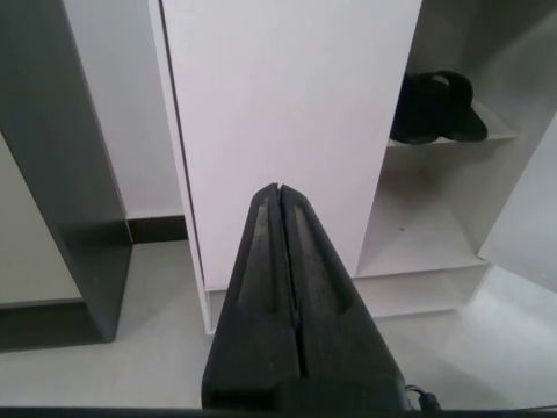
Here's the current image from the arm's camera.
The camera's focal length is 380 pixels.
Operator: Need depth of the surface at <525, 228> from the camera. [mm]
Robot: About 612mm.
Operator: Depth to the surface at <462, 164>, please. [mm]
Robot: Roughly 737mm from the viewpoint.
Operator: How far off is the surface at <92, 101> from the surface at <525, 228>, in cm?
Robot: That's roughly 75cm.
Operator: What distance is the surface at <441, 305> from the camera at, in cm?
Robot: The depth is 75cm.
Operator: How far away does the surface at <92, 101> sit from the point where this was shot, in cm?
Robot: Around 66cm.
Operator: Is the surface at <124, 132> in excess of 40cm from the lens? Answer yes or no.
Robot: Yes.
